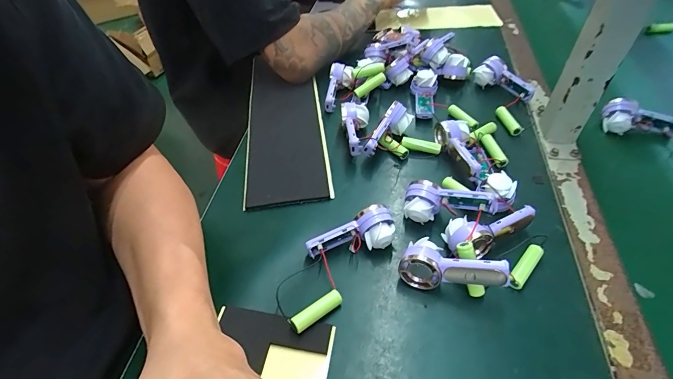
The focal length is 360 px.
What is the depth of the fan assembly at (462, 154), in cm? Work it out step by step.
Opposite edges: (436, 123), (485, 178)
Real size ≈ 9.0 cm
Apparent size = √((485 − 436)² + (178 − 123)²) = 74 px
Distance from the camera = focal length × real size ÷ apparent size = 360 × 9.0 ÷ 74 = 43.8 cm
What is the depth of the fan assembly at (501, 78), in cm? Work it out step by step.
Opposite edges: (481, 62), (528, 102)
Real size ≈ 9.1 cm
Apparent size = √((528 − 481)² + (102 − 62)²) = 62 px
Distance from the camera = focal length × real size ÷ apparent size = 360 × 9.1 ÷ 62 = 52.8 cm
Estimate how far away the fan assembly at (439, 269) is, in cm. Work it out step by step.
Opposite edges: (402, 255), (508, 285)
Real size ≈ 10.1 cm
Apparent size = √((508 − 402)² + (285 − 255)²) = 110 px
Distance from the camera = focal length × real size ÷ apparent size = 360 × 10.1 ÷ 110 = 33.1 cm
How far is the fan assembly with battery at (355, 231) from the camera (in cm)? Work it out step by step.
Opposite edges: (383, 205), (288, 321)
Real size ≈ 14.5 cm
Apparent size = √((383 − 288)² + (321 − 205)²) = 150 px
Distance from the camera = focal length × real size ÷ apparent size = 360 × 14.5 ÷ 150 = 34.8 cm
